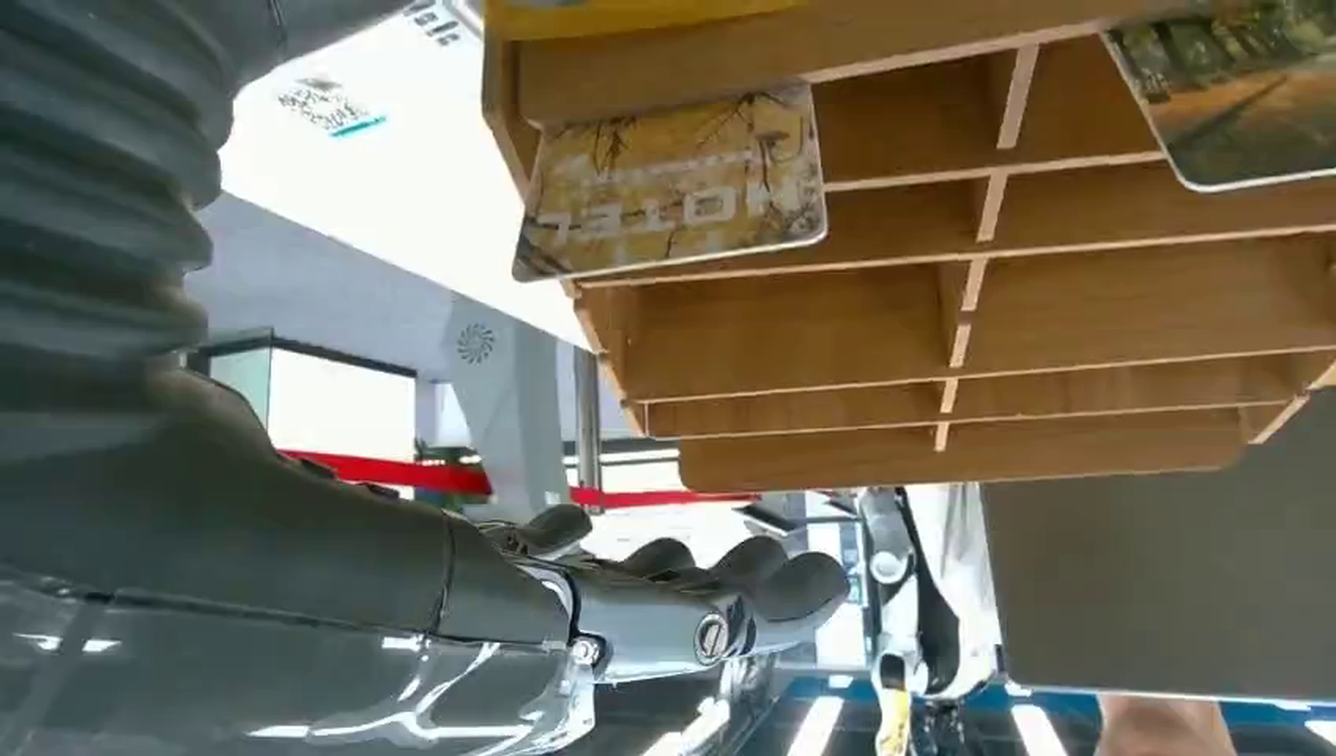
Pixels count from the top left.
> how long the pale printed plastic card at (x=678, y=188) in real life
5.6 centimetres
